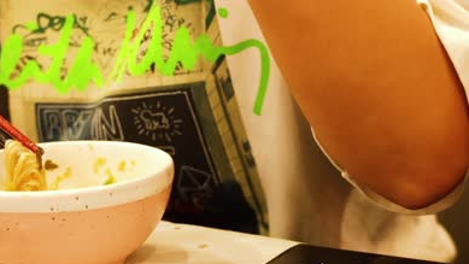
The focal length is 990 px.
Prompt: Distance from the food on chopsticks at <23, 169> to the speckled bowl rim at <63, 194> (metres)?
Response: 0.078

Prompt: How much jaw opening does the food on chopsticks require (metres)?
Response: 0.027

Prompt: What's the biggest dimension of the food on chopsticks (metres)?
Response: 0.039

